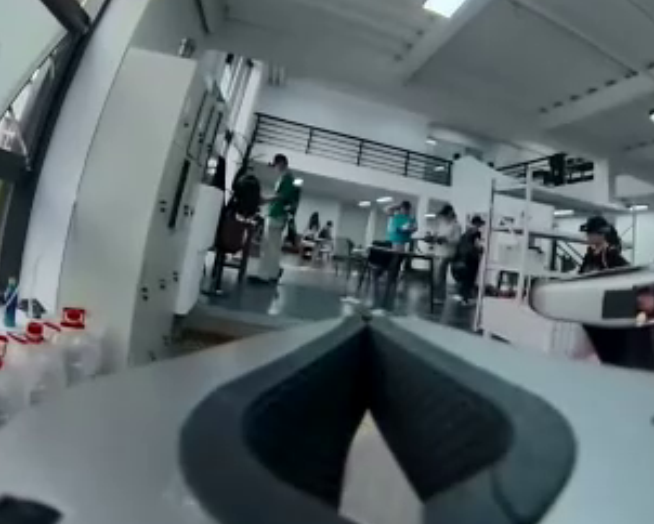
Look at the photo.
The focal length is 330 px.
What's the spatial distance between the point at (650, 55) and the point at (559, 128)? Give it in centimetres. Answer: 169.2 centimetres
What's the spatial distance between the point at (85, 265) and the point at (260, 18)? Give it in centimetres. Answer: 241.5 centimetres
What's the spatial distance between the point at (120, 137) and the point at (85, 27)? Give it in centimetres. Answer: 65.2 centimetres
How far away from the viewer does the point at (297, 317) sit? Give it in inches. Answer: 129.3 inches
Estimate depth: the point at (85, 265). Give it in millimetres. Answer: 1480 millimetres
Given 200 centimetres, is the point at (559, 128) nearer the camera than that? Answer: No
